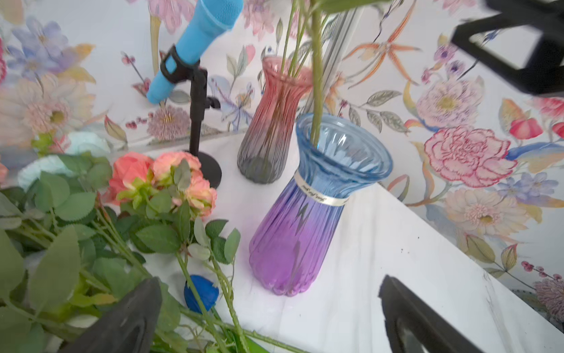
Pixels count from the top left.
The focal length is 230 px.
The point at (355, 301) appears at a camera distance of 14.3in.
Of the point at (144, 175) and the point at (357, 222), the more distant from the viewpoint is the point at (357, 222).
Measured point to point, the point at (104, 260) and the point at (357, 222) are 16.9in apart.
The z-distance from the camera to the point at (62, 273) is 7.4in.
